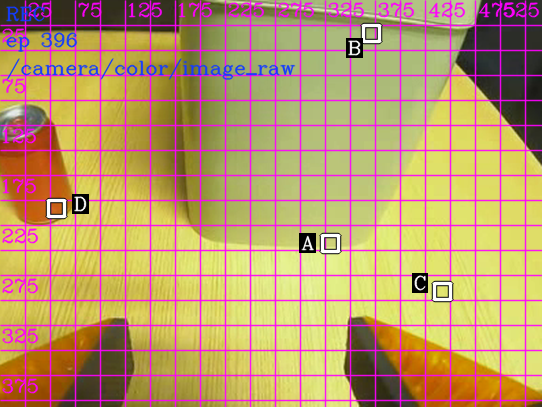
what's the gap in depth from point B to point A Around 16.3 centimetres.
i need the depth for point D Around 37.8 centimetres.
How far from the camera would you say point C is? Around 38.2 centimetres.
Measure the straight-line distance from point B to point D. Around 31.9 centimetres.
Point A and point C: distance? Around 11.9 centimetres.
